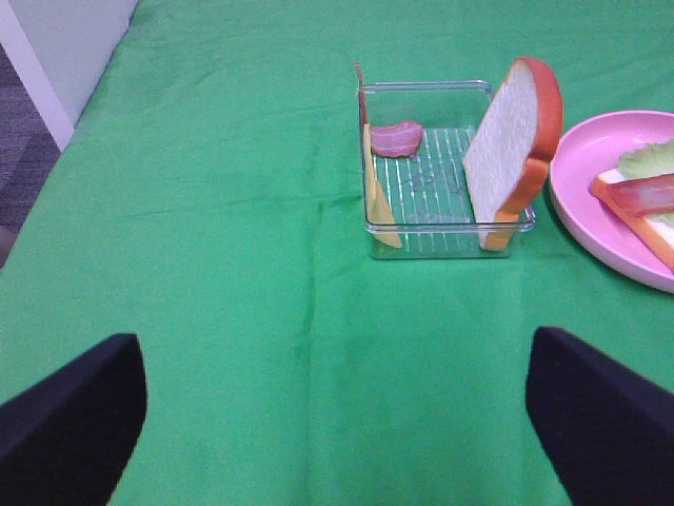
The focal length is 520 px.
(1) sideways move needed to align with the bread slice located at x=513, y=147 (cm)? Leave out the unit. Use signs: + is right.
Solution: +14.0
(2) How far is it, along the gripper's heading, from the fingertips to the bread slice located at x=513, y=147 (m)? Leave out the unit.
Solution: 0.290
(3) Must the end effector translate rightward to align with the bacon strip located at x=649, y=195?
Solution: yes
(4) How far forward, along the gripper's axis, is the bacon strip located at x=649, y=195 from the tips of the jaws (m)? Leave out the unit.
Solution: 0.315
